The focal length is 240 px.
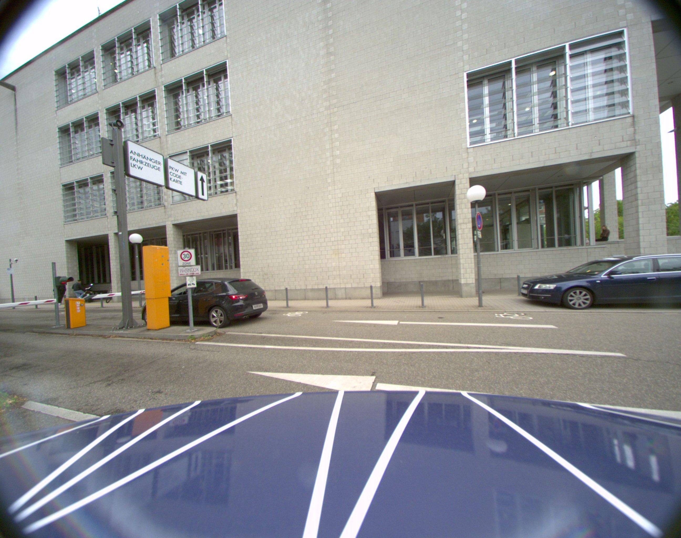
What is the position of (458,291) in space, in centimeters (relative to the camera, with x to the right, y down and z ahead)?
(579, 100, 1187)

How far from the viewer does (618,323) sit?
5678mm

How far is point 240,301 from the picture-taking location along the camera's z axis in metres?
6.76

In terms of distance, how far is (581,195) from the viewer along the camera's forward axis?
10.6 metres

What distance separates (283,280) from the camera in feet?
39.8

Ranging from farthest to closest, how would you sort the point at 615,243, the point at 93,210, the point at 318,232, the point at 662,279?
the point at 93,210, the point at 615,243, the point at 318,232, the point at 662,279

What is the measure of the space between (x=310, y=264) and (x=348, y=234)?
236cm

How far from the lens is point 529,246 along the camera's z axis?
40.0 ft

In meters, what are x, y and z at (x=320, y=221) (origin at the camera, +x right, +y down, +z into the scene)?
(-1.04, -2.39, 11.41)

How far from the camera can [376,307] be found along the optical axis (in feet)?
30.7

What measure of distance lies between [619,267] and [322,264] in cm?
992

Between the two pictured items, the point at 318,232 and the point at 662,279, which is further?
the point at 318,232

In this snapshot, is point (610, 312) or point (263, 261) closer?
point (610, 312)

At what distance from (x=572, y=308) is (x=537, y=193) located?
276 inches

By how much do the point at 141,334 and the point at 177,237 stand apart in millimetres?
10137

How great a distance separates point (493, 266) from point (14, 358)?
1601 centimetres

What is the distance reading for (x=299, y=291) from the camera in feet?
39.0

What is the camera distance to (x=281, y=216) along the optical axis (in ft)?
39.4

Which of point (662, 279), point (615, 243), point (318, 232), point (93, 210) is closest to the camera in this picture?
point (662, 279)

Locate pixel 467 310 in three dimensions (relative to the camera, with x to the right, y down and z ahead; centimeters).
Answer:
(409, 127, 778)

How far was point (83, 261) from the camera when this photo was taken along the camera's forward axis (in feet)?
70.5

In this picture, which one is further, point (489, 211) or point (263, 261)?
point (489, 211)

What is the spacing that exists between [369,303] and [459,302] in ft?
11.5
